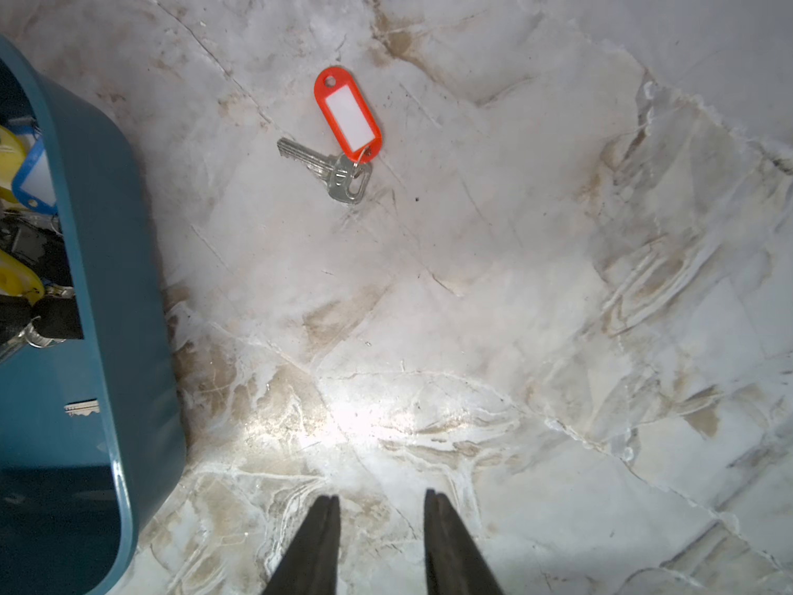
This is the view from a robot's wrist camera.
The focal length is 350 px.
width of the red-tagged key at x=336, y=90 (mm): 22
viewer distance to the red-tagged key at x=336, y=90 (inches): 7
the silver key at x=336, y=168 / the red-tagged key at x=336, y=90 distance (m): 0.04
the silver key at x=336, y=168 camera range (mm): 194
